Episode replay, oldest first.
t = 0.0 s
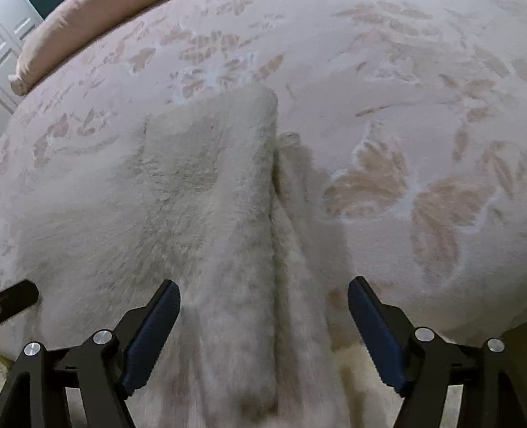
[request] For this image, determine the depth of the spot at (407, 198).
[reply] Estimated at 16.8 centimeters.
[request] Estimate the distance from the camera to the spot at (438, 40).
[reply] Close to 23.4 centimeters.
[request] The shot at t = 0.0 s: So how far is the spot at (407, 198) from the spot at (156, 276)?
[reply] The distance is about 16.3 centimeters.
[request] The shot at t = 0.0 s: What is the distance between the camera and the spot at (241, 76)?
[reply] It's roughly 27.9 centimeters from the lens.
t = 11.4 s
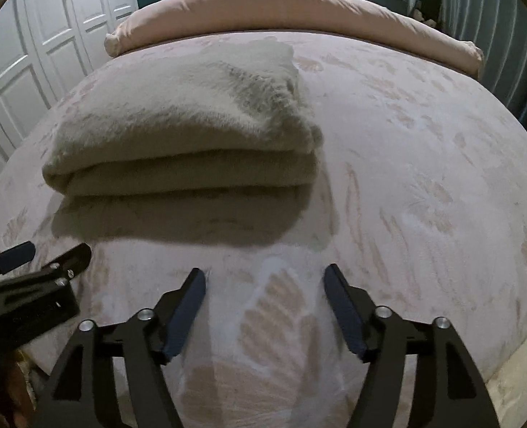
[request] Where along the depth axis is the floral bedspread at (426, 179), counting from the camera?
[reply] Looks like 16.2 centimeters.
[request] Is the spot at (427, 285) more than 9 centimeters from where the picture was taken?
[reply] yes
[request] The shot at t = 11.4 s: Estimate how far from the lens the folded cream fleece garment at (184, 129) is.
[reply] It's about 11.6 centimeters away.
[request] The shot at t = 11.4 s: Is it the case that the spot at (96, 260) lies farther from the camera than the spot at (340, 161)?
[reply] no
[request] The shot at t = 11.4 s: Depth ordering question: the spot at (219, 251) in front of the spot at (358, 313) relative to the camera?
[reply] no
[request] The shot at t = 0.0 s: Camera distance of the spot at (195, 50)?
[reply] Approximately 34.5 centimeters.
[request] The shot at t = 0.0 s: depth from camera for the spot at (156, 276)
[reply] Looks like 12.9 centimeters.
